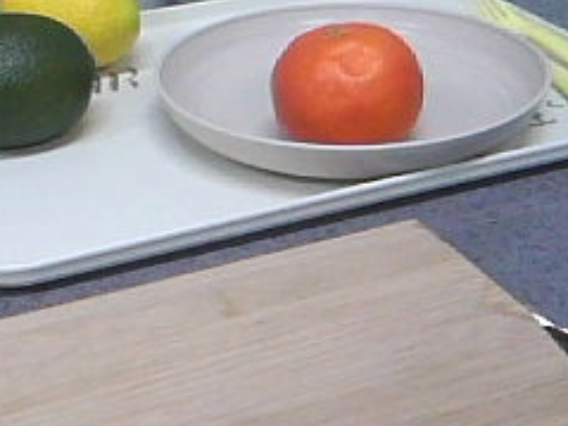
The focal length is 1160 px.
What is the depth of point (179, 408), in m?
0.377
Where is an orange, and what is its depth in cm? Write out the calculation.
Location: (345, 84)
Edges: (272, 83), (421, 83)
Size in pixels = 421 − 272 = 149 px
Actual size ≈ 6.8 cm
Depth = focal length × actual size ÷ size in pixels = 1160 × 6.8 ÷ 149 = 52.9 cm
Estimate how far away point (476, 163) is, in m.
0.528
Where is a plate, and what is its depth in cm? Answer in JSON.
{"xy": [483, 72], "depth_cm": 62.2}
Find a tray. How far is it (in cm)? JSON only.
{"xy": [124, 191], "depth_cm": 53.6}
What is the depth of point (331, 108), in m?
0.518
